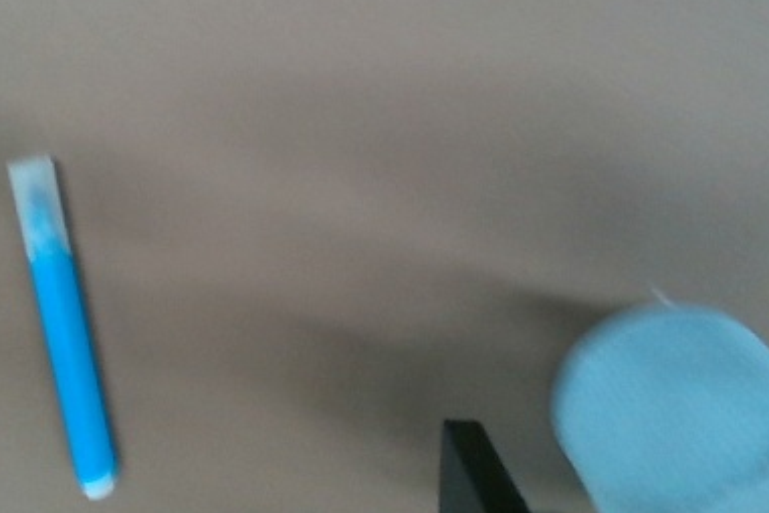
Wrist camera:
[request] how to center the jaws on the blue marker at (35, 186)? left or right, up or down, how much
Answer in a sentence.
[reply] To line the gripper up with the blue marker at (35, 186), it should move 0.072 m left and 0.035 m up.
[request] Still short of the blue marker at (35, 186) after the jaws advance 0.26 m straight ahead?
[reply] no
